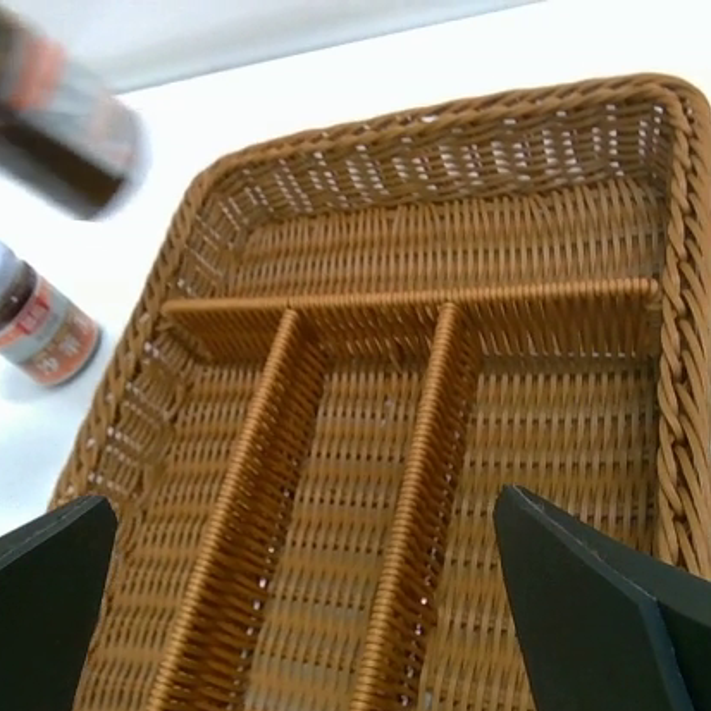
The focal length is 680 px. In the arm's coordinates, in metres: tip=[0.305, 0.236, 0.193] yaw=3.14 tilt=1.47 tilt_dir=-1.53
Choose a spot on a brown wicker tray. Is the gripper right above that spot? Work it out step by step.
Brown wicker tray: at (408, 314)
Going straight down, the gripper lands at: (478, 670)
Error right in the image ≈ -0.001 m
Error up in the image ≈ 0.153 m
Image right, in the arm's axes = (cos(yaw), sin(yaw)) = (cos(3.14), sin(3.14)) = (-1.000, 0.002)
Image up, in the arm's axes = (-sin(yaw), cos(yaw)) = (-0.002, -1.000)
Move = error right * image right + error up * image up = -0.001 * (-1.000, 0.002) + 0.153 * (-0.002, -1.000) = (0.001, -0.153) m
Target = tip + move = (0.305, 0.236) + (0.001, -0.153) = (0.306, 0.083) m
Length of the move = sqrt(0.001^2 + (-0.153)^2) = 0.153 m
Lined up (within 0.02 m)? 0.153 >= 0.02, so no
